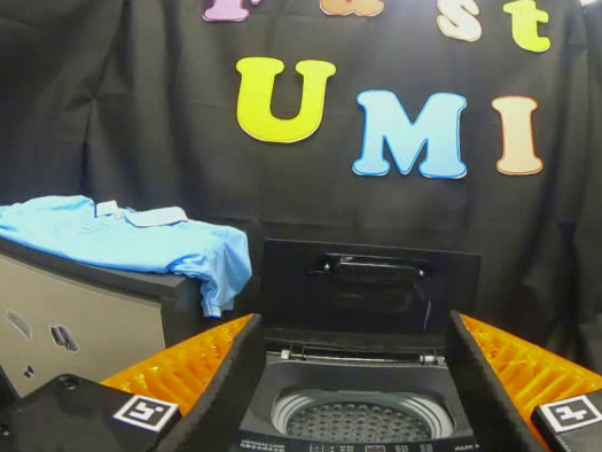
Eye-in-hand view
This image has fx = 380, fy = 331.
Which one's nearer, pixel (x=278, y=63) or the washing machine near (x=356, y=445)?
washing machine near (x=356, y=445)
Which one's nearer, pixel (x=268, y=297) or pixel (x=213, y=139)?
pixel (x=268, y=297)
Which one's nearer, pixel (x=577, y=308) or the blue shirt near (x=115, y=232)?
blue shirt near (x=115, y=232)
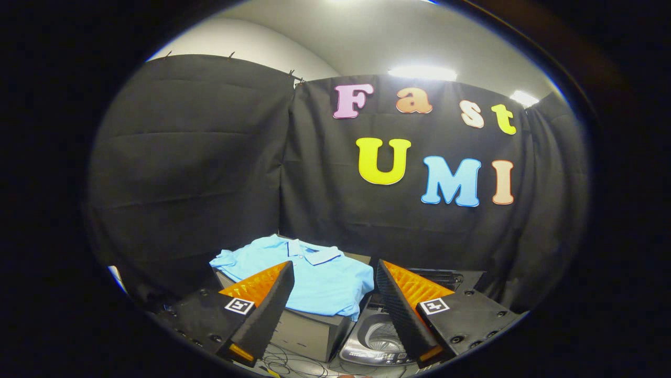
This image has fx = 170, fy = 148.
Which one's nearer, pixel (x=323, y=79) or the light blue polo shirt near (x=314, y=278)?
light blue polo shirt near (x=314, y=278)
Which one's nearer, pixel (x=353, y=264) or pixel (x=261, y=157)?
pixel (x=353, y=264)
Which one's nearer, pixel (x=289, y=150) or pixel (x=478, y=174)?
pixel (x=478, y=174)
